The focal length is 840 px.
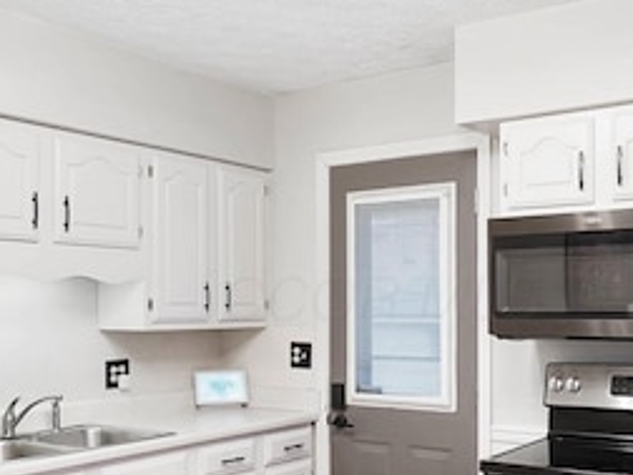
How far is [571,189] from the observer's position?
2.81 m

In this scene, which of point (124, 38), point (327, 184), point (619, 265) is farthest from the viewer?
point (327, 184)

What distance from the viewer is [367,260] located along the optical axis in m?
3.77

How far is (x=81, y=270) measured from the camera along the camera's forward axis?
3271mm

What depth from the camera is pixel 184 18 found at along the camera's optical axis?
307 cm

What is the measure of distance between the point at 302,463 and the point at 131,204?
1.36 metres

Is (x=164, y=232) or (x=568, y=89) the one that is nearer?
(x=568, y=89)

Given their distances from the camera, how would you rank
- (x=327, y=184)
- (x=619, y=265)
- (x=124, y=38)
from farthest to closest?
1. (x=327, y=184)
2. (x=124, y=38)
3. (x=619, y=265)

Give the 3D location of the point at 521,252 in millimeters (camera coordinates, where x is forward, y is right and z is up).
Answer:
(2831, 707, -54)

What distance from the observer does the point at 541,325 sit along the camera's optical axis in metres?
2.75

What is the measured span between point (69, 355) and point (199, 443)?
0.72 m

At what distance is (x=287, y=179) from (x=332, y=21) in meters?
1.17

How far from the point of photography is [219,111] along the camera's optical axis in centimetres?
388

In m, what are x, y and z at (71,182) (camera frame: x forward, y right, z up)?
(3.24, -0.91, 0.20)

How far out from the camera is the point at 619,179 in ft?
8.90

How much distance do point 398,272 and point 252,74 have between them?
1081 millimetres

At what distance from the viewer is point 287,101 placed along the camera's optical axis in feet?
13.6

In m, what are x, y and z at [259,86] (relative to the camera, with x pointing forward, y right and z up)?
(3.99, -0.25, 0.69)

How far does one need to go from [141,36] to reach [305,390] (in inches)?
67.5

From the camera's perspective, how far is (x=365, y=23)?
3.10 metres

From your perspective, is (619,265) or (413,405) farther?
(413,405)

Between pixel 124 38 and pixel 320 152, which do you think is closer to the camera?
pixel 124 38

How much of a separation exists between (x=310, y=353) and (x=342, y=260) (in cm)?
47
